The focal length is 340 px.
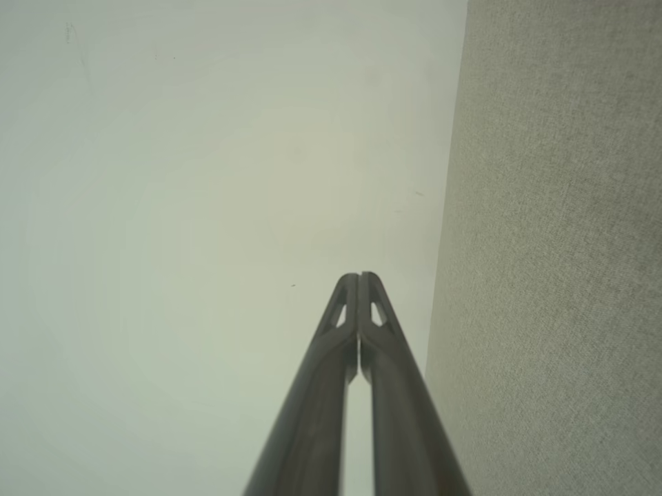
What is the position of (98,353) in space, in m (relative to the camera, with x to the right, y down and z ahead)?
(-0.446, 0.206, 0.686)

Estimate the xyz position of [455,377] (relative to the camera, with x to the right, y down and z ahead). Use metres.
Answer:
(0.148, 0.155, 0.381)

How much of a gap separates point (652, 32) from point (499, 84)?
15.6 centimetres

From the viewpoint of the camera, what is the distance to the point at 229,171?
588 mm

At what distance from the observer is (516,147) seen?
24.5 cm

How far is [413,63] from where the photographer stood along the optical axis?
508mm

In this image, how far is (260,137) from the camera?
566 mm

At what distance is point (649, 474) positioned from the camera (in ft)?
0.405

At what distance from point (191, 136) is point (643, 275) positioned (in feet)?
1.947

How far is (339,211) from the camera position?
0.596 metres

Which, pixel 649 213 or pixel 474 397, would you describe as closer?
pixel 649 213

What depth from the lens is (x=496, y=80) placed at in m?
0.284

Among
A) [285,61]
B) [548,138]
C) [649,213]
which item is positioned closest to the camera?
[649,213]

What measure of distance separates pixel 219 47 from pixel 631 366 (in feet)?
1.957

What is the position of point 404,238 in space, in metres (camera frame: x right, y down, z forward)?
(0.132, -0.018, 0.603)

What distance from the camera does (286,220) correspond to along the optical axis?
61.0 cm

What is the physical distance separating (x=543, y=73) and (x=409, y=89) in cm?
33.7

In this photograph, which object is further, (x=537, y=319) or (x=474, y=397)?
(x=474, y=397)

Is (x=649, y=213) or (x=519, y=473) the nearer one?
(x=649, y=213)

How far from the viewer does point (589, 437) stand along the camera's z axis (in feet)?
0.523

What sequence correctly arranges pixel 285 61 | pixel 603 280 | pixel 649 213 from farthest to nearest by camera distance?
pixel 285 61 → pixel 603 280 → pixel 649 213

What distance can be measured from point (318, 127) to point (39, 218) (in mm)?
475

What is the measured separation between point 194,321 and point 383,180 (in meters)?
0.457
